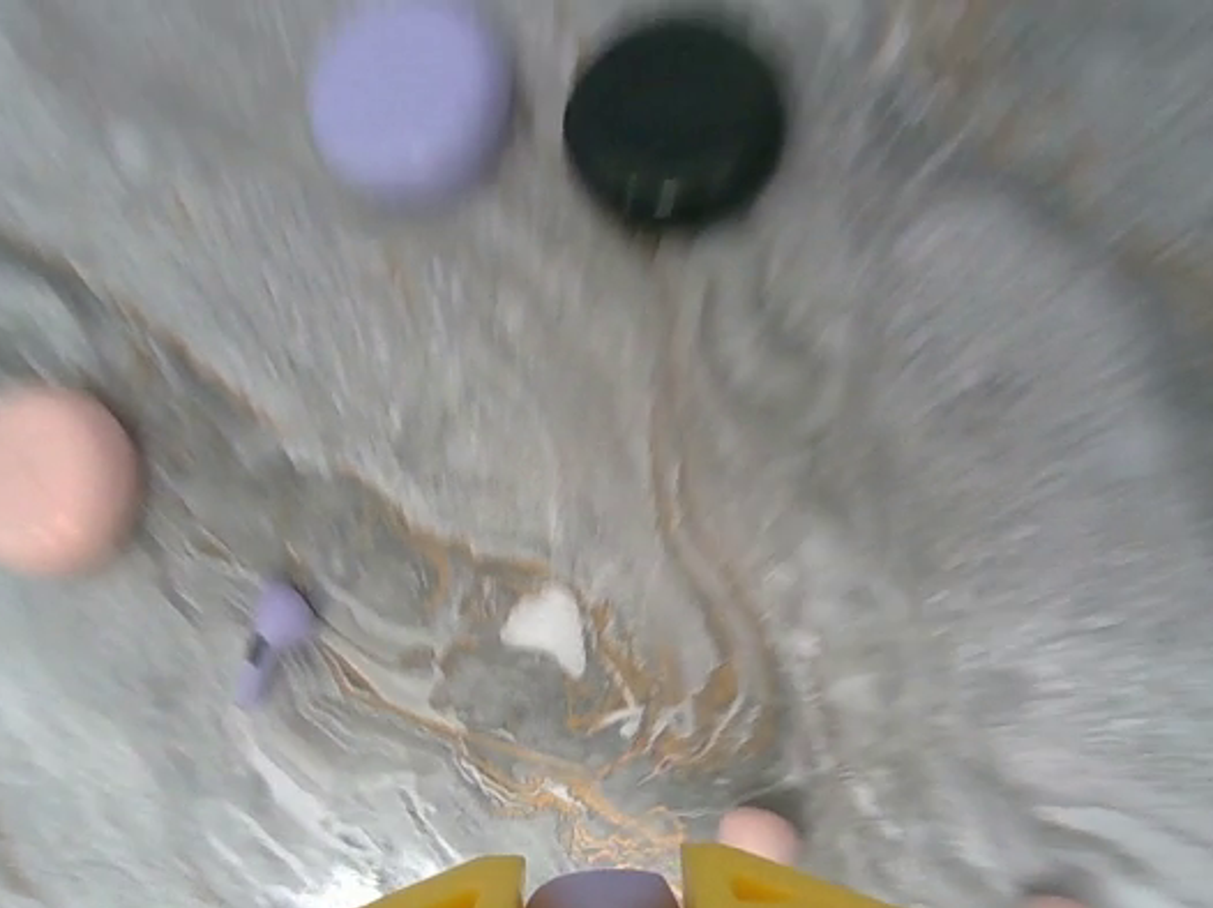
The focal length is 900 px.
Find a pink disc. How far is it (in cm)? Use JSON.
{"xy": [49, 478], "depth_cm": 22.4}
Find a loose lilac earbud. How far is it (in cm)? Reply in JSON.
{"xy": [275, 634], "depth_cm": 21.4}
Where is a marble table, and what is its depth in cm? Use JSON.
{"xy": [960, 462], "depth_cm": 18.7}
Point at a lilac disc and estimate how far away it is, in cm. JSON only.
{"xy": [409, 97], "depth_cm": 20.4}
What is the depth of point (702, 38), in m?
0.187
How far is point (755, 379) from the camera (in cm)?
19.9
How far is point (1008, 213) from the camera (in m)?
0.187
